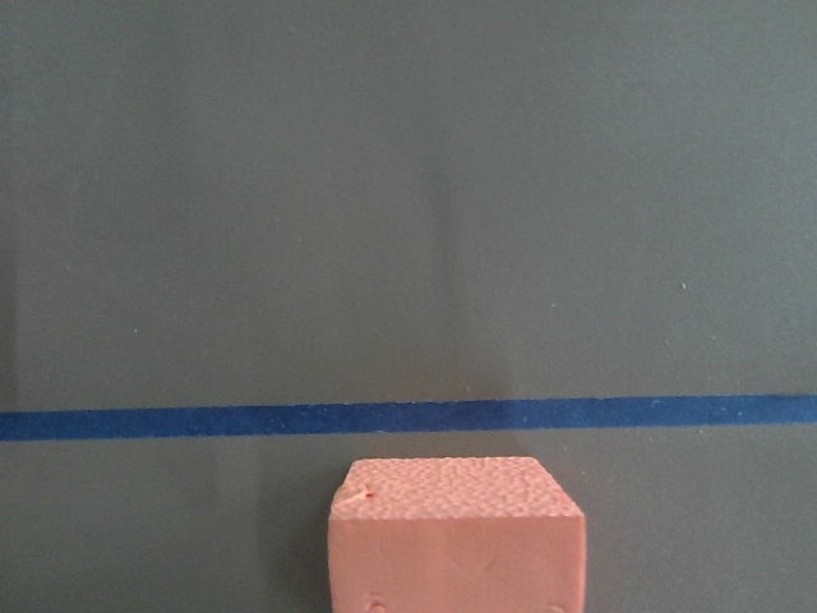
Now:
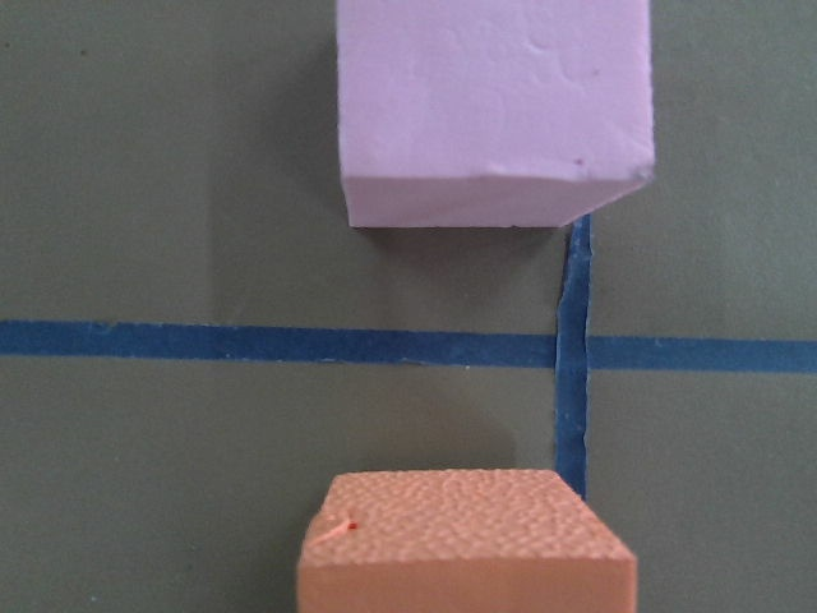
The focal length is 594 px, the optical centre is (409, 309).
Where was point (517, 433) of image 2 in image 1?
out of view
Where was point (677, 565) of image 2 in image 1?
out of view
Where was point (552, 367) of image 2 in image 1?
out of view
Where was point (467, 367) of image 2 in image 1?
out of view
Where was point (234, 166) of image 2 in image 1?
out of view
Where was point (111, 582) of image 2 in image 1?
out of view
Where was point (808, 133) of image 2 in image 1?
[99, 219]
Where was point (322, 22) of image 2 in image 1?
out of view
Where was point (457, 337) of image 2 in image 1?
out of view
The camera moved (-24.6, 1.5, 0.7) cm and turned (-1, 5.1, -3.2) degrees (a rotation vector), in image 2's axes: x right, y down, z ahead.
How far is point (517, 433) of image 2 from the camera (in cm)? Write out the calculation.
In image 1: out of view, so can't triangulate
Depth: about 17.5 cm
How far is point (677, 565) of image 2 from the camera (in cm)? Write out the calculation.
In image 1: out of view, so can't triangulate
Depth: about 17.7 cm
